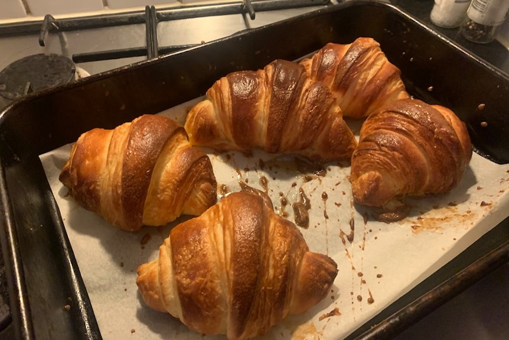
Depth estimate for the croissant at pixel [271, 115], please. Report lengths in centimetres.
approx. 43.9 cm
